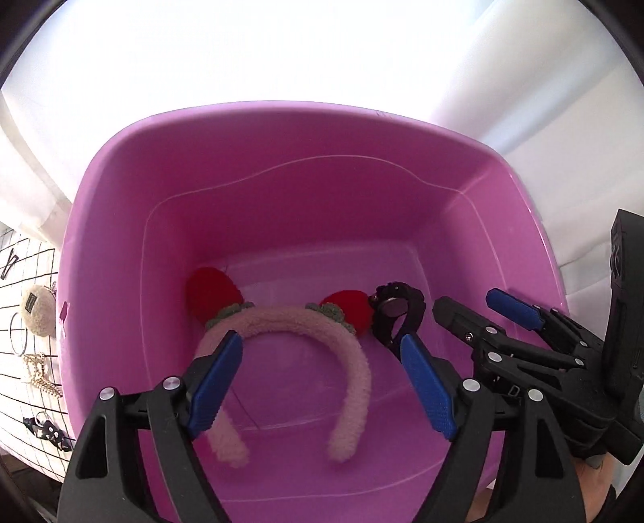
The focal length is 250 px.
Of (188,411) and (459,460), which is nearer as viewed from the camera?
(459,460)

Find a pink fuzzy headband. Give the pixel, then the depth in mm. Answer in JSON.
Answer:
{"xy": [354, 362], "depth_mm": 212}

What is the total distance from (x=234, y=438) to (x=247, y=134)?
0.220 metres

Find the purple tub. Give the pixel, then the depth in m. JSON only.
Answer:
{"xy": [281, 133], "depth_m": 0.138}

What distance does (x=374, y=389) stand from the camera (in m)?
0.260

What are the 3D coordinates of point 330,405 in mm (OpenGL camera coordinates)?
(9, -147, -239)

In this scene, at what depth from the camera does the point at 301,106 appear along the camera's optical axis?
0.412ft

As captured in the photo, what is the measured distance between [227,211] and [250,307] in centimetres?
9.5

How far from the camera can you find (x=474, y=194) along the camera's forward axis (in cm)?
22.9

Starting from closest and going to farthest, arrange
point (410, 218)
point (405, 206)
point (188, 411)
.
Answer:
point (188, 411), point (405, 206), point (410, 218)

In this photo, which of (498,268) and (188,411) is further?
(498,268)

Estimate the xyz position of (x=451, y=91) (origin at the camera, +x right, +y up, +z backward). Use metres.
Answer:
(0.109, 0.151, -0.148)

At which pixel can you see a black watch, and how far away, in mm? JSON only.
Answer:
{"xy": [397, 311], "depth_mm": 252}

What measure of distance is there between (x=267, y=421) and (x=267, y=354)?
0.074 meters

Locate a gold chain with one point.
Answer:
[38, 369]

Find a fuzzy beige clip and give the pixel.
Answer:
(38, 309)

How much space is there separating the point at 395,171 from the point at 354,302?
138mm

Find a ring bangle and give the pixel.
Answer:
(17, 334)

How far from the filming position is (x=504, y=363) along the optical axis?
77mm

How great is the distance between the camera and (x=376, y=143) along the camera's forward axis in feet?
0.541

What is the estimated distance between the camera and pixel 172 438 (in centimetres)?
4.9

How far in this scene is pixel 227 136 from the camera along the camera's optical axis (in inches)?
4.99

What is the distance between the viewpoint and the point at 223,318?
8.46 inches
